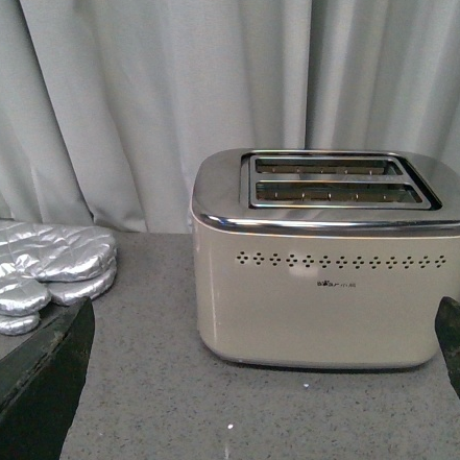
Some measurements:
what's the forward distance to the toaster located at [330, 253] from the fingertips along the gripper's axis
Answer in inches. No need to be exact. Approx. 8 inches.
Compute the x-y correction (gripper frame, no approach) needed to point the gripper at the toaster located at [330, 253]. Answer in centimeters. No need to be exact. 8 centimeters right / 12 centimeters down.
